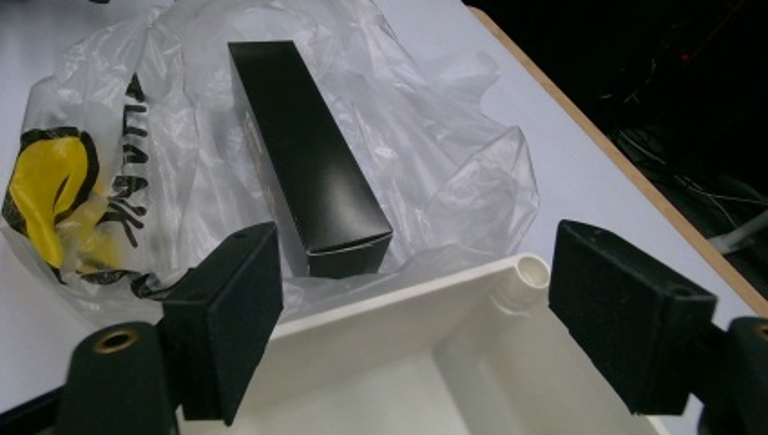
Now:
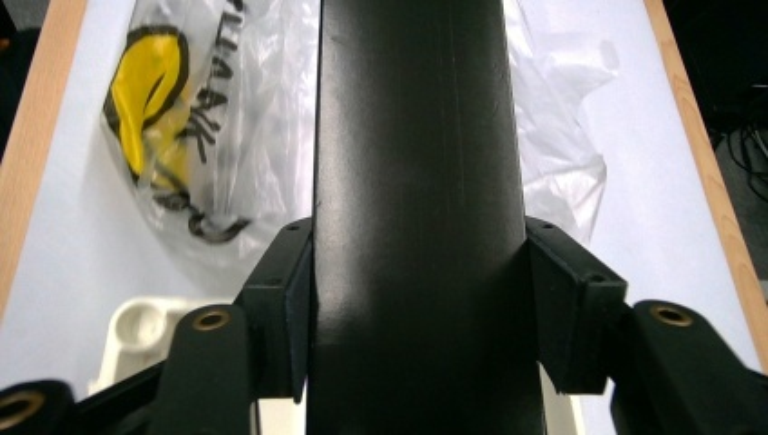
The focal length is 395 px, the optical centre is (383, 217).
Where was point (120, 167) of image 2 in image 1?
[36, 268]
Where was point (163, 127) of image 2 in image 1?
[80, 218]
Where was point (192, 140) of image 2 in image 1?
[117, 224]
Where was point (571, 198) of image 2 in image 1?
[505, 165]
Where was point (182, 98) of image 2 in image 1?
[96, 192]
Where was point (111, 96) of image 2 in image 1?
[10, 197]
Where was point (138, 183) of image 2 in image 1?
[60, 274]
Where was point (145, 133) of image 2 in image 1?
[59, 225]
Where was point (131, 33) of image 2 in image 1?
[24, 135]
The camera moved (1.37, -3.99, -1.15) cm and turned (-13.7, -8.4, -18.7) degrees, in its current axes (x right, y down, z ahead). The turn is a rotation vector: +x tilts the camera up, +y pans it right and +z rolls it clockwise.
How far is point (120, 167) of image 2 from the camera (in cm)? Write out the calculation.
Match in image 1: (36, 268)
Lens distortion: small
With the camera's turn undone = (36, 268) rotated by (13.7, 8.4, 18.7) degrees = (135, 78)
Shift in y = 78 - 167 = -89 px
Pixels from centre = 78 - 217 = -139 px
Depth = (focal length × move down - pixels from centre × move ahead) / shift = (395 × (-3.99) - (-139) × (-1.15)) / (-89) = (-1576.05 - 159.85) / (-89) = -1735.9 / (-89) = 19.5 cm
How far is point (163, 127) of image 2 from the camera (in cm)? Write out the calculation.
Match in image 1: (80, 218)
Lens distortion: small
With the camera's turn undone = (80, 218) rotated by (13.7, 8.4, 18.7) degrees = (179, 42)
Shift in y = 42 - 127 = -85 px
Pixels from centre = 42 - 217 = -175 px
Depth = (focal length × move down - pixels from centre × move ahead) / shift = (395 × (-3.99) - (-175) × (-1.15)) / (-85) = (-1576.05 - 201.25) / (-85) = -1777.3 / (-85) = 20.9 cm
